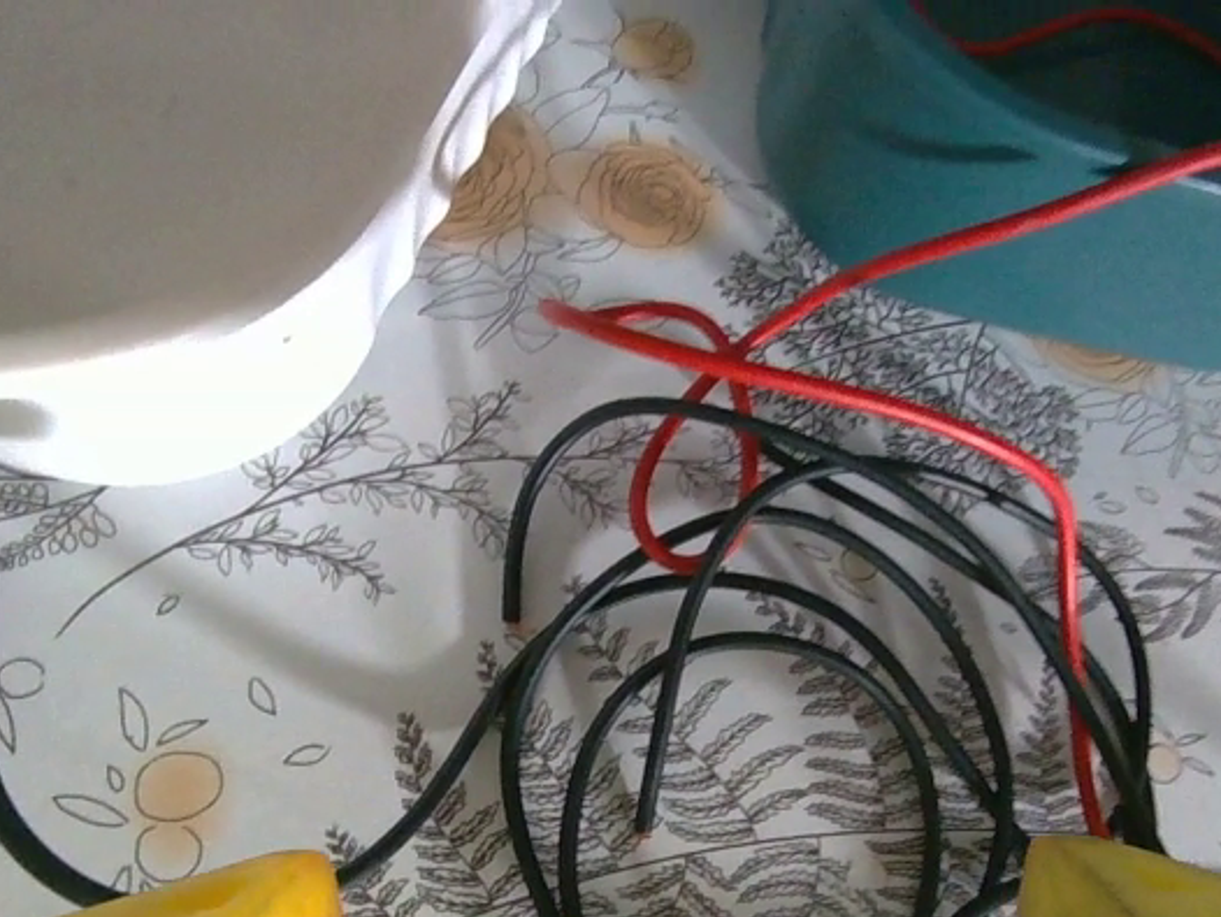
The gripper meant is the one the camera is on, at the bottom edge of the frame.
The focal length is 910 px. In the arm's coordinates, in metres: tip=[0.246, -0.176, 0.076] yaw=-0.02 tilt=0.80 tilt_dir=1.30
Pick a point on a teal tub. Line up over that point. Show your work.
Teal tub: pixel (894, 140)
Going straight down, the gripper lands at: (589, 879)
Offset right in the image ≈ 0.042 m
Offset up in the image ≈ 0.115 m
Image right, in the arm's axes = (cos(yaw), sin(yaw)) = (cos(-0.02), sin(-0.02)) = (1.000, -0.020)
Image up, in the arm's axes = (-sin(yaw), cos(yaw)) = (0.020, 1.000)
Move = offset right · image right + offset up · image up = 0.042 · (1.000, -0.020) + 0.115 · (0.020, 1.000) = (0.044, 0.114) m
Goal = tip + move = (0.246, -0.176) + (0.044, 0.114) = (0.290, -0.062) m
Length of the move = √(0.044² + 0.114²) = 0.122 m
Lined up to begin with (within 0.02 m)? 0.122 ≥ 0.02, so no
